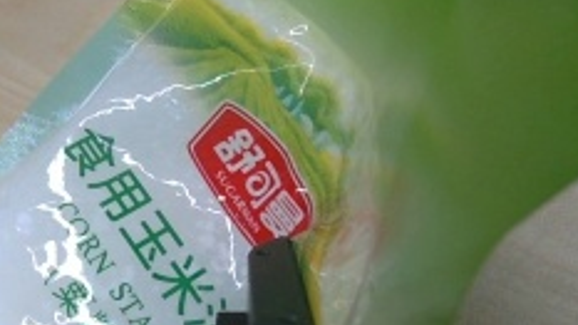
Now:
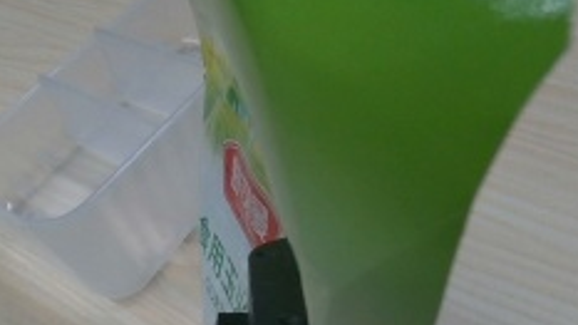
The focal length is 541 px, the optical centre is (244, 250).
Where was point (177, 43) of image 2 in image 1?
out of view
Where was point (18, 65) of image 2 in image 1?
out of view
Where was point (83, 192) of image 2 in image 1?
out of view
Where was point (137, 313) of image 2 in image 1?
out of view
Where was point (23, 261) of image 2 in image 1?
out of view
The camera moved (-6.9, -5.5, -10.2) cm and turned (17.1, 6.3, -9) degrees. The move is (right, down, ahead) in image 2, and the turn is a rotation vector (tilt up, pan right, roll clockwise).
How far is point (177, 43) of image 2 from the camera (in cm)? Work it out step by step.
Same point in image 1: out of view, so can't triangulate
Depth ≈ 42.0 cm
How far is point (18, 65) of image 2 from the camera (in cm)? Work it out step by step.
Same point in image 1: out of view, so can't triangulate
Depth ≈ 45.3 cm
